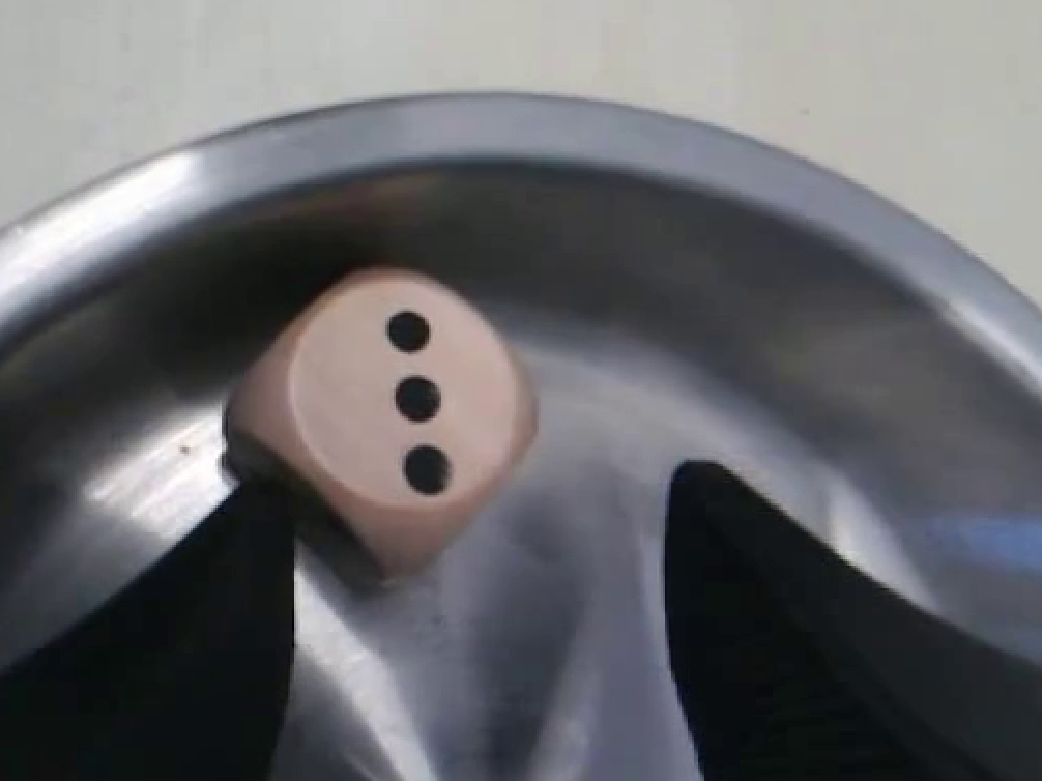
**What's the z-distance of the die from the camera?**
It's about 11.6 centimetres away.

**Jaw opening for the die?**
Close to 3.0 centimetres.

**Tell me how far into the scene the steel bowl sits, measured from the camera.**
11.9 centimetres or so.

